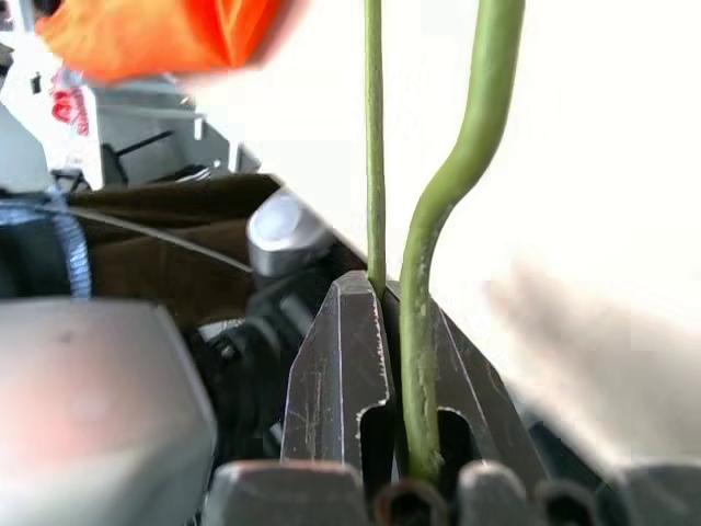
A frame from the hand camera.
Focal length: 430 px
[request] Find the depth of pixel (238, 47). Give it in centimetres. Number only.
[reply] 23.4
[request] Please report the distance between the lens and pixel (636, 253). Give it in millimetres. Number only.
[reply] 108
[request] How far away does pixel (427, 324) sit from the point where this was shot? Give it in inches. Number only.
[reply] 2.5
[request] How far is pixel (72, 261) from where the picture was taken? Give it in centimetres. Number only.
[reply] 69.5
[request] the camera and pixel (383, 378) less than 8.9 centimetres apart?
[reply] yes
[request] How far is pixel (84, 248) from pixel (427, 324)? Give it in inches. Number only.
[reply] 30.9
